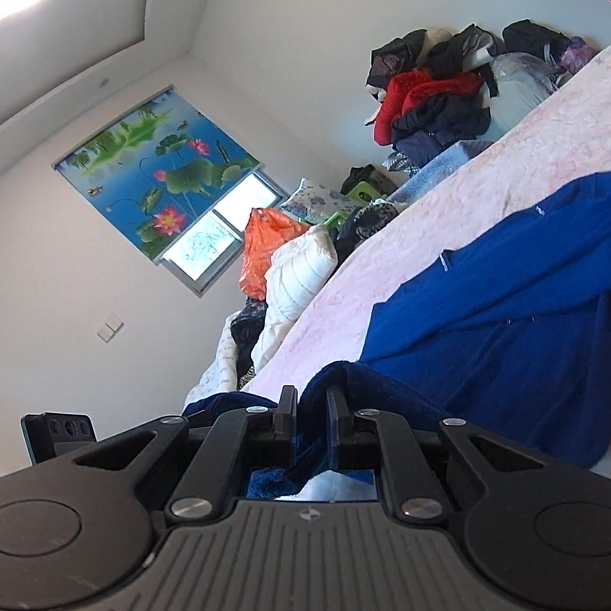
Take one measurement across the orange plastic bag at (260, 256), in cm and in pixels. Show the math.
True size ~ 36.4 cm
Opposite edges: (242, 291), (283, 213)
Apparent size = sqrt((283 - 242)**2 + (291 - 213)**2) = 88 px
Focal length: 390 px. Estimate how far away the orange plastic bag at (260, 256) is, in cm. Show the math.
Depth = focal length * true size / apparent size = 390 * 36.4 / 88 = 161.3 cm
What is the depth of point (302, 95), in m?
2.914
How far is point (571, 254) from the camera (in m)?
0.298
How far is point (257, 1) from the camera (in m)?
2.399
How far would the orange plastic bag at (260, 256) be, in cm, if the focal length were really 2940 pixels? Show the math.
Depth = focal length * true size / apparent size = 2940 * 36.4 / 88 = 1216.1 cm
